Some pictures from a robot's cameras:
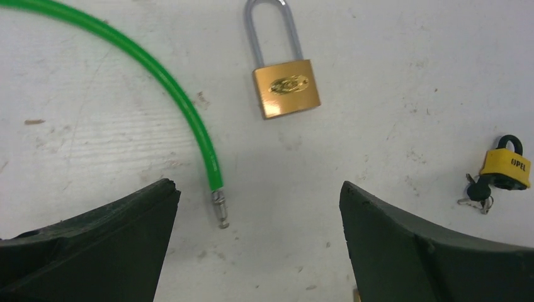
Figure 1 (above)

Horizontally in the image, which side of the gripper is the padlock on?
Right
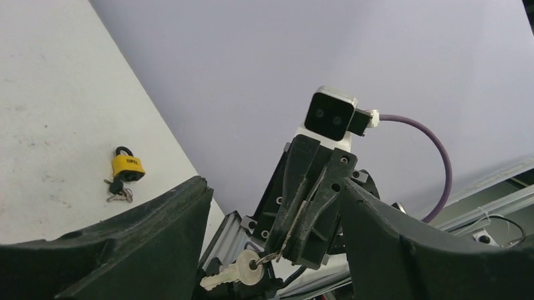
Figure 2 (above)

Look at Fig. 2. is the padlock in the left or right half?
Left
